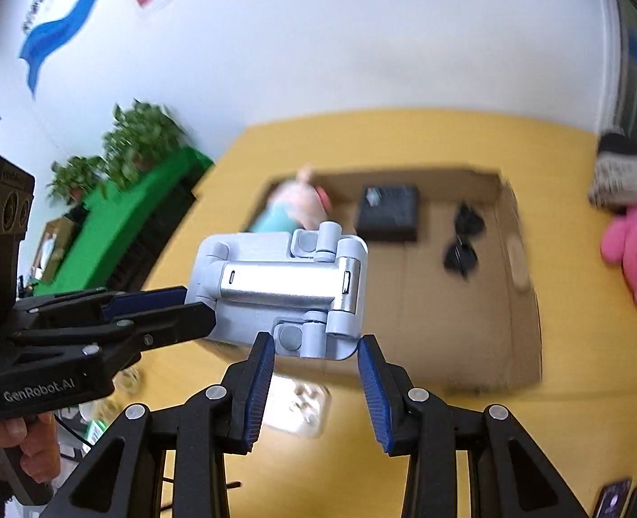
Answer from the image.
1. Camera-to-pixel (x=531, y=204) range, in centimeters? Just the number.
43.1
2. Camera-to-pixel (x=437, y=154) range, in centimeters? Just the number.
58.7
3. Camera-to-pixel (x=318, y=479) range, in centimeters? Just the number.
27.7
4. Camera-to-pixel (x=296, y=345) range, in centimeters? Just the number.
12.6
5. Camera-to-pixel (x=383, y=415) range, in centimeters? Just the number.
6.9
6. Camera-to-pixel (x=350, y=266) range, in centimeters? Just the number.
13.1
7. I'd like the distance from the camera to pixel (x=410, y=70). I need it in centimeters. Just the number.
64.5
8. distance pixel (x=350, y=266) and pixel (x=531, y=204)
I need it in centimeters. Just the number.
52.4
